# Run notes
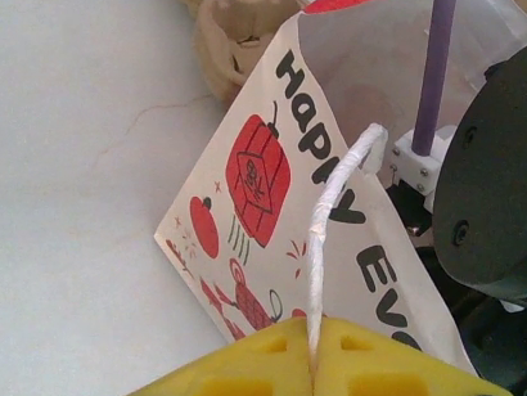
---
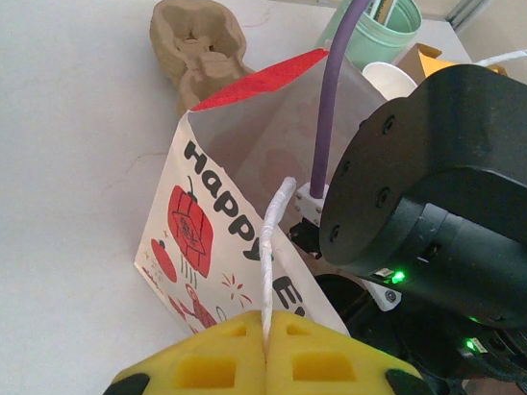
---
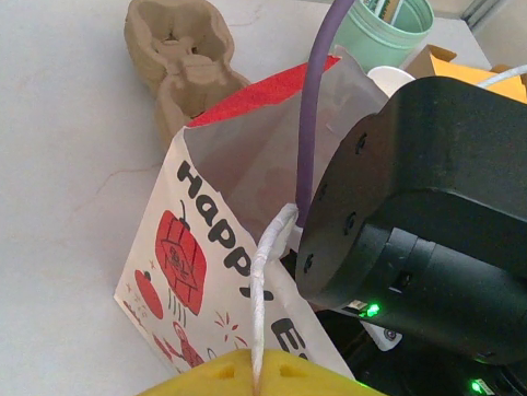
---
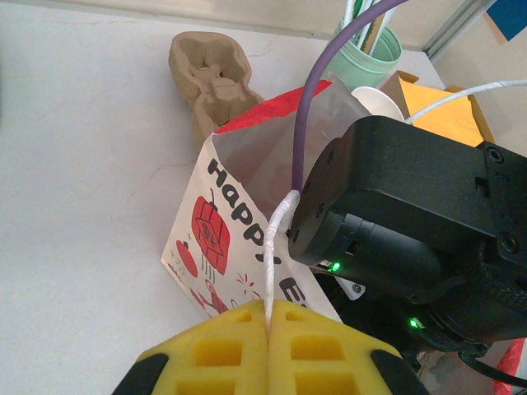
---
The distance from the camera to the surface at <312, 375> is 0.06 m.
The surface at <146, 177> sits 0.43 m from the camera.
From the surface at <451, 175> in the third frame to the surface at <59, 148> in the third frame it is 0.42 m.
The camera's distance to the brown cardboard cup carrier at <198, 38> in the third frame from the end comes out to 0.49 m.
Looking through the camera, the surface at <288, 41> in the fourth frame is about 0.66 m away.
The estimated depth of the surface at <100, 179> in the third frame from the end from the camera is 0.41 m.
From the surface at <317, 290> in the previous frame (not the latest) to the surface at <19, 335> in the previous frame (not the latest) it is 0.32 m.
